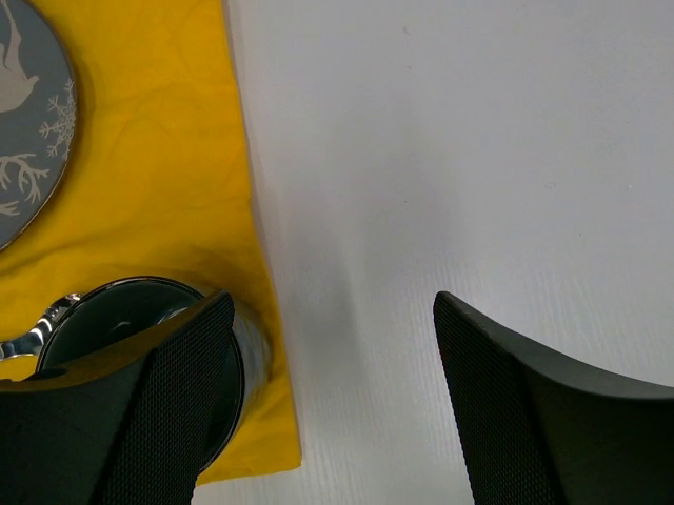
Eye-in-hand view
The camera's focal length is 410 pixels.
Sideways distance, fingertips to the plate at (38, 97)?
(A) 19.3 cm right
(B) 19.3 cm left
B
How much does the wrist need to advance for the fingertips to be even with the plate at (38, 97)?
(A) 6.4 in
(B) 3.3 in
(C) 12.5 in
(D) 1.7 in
A
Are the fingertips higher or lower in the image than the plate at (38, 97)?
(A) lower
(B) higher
A
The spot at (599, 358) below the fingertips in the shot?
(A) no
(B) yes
B
